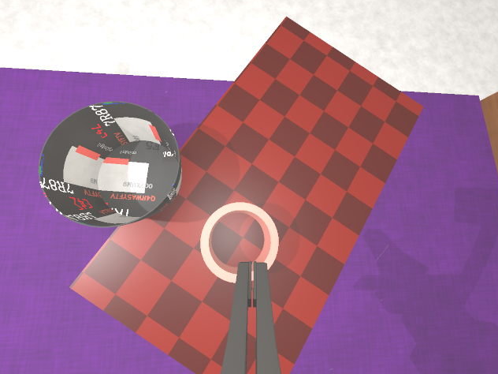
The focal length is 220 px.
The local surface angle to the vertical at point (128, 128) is 11°.
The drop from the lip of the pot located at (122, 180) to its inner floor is 7.8 centimeters.
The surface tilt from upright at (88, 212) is 10°.
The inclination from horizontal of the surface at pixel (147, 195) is 0°.
